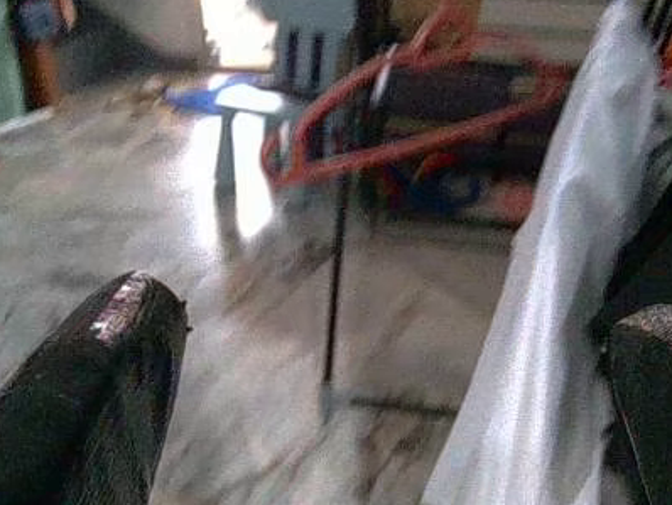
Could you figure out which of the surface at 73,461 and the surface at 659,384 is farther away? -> The surface at 659,384
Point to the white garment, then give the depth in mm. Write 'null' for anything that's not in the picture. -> 529,370, 556 mm
